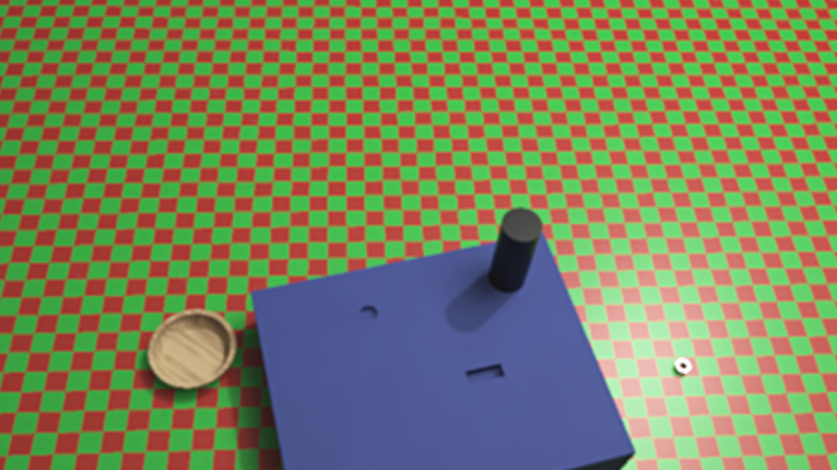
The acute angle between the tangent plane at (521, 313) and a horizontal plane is 0 deg.
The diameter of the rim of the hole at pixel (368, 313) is 1.2 cm.
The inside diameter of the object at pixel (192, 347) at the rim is 5.3 cm.
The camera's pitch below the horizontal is 56 deg.
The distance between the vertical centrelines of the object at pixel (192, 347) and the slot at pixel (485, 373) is 20.3 cm.
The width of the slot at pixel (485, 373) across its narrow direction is 0.9 cm.
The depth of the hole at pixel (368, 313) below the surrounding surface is 0.4 cm.
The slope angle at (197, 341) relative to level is 0 deg.
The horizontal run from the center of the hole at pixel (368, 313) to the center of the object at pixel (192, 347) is 12.4 cm.
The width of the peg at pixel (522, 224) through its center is 2.6 cm.
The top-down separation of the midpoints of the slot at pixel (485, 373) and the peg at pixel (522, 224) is 7.7 cm.
